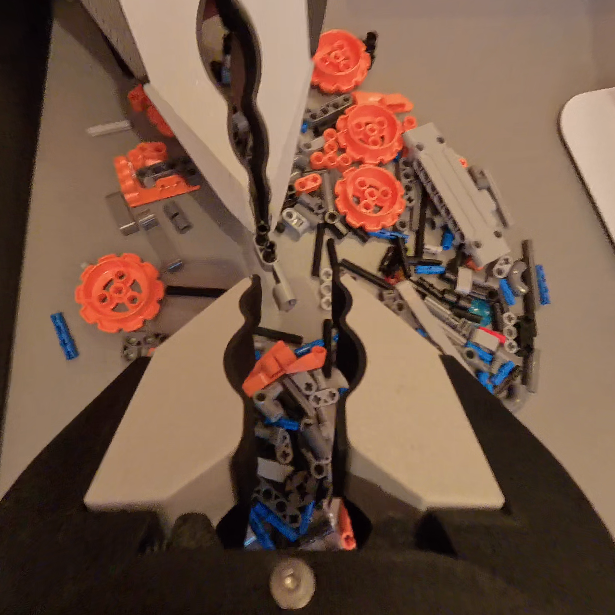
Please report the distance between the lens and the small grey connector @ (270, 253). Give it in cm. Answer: about 17.0 cm
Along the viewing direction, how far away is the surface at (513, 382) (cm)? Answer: about 21.4 cm
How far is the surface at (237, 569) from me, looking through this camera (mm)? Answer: about 50 mm
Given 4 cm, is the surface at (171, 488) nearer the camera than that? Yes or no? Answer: no
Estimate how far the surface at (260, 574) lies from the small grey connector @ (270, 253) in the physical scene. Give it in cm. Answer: about 13.5 cm
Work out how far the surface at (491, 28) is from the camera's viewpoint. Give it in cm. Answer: about 28.0 cm
